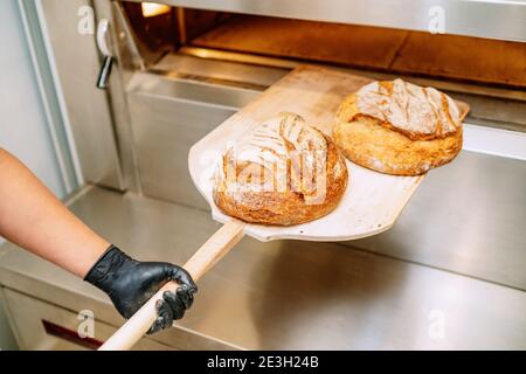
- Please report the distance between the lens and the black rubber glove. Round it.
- About 1.3m.
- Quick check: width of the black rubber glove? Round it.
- About 0.1m.
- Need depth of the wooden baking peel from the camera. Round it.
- About 1.2m.
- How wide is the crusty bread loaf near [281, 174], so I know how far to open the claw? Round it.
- About 0.2m.
